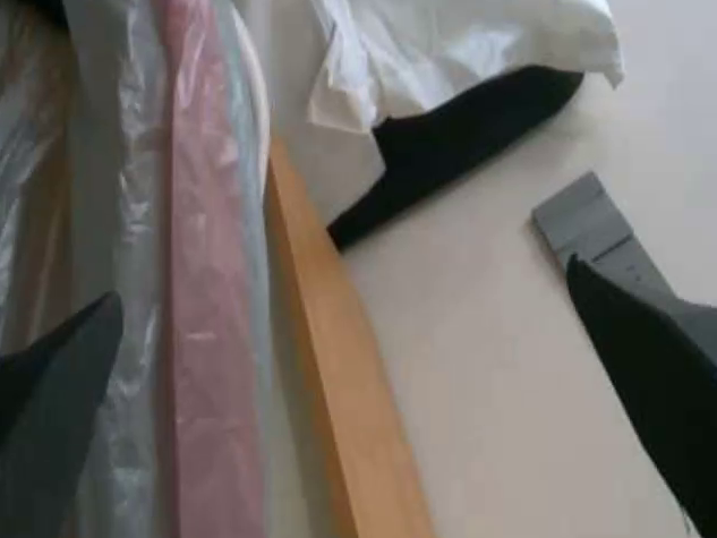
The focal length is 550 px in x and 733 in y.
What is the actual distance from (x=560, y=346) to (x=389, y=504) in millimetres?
342

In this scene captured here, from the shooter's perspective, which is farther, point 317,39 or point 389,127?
point 389,127

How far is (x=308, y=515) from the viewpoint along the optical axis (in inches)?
13.52

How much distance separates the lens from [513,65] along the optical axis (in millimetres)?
759

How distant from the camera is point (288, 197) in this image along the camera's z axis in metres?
0.490

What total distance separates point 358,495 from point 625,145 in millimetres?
581

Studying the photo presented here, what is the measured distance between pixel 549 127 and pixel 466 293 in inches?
8.77

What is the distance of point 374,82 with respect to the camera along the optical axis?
2.228 feet

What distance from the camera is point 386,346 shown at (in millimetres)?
768

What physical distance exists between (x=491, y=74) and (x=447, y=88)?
0.059m

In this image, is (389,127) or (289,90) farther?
(389,127)

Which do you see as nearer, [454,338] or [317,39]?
[317,39]

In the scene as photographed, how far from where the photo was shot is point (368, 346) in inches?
26.02

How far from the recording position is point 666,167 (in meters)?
0.719

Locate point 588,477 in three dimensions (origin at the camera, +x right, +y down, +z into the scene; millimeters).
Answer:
(246, 167, 624)

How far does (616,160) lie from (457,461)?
1.188 feet

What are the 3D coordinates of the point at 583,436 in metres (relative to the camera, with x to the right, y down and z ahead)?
(0.248, 0.138, 0.641)

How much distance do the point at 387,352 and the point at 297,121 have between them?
27.5 cm

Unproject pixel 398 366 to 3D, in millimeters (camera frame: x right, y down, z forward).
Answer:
(51, 97, 752)

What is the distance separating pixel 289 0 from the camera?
547 mm

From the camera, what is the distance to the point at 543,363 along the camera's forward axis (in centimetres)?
68.7
